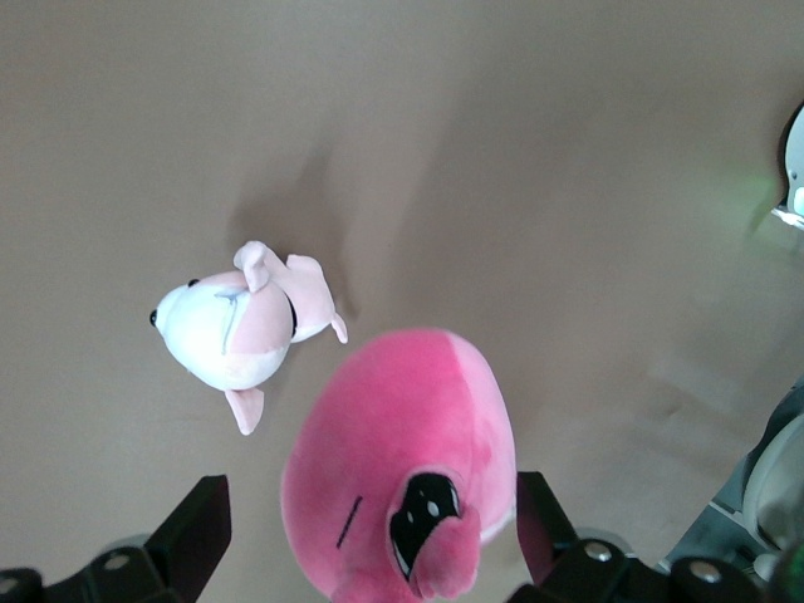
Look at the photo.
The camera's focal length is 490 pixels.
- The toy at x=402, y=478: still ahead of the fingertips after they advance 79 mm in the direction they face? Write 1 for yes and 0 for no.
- 0
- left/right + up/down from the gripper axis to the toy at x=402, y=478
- 0.4 in to the right, then 0.9 in down
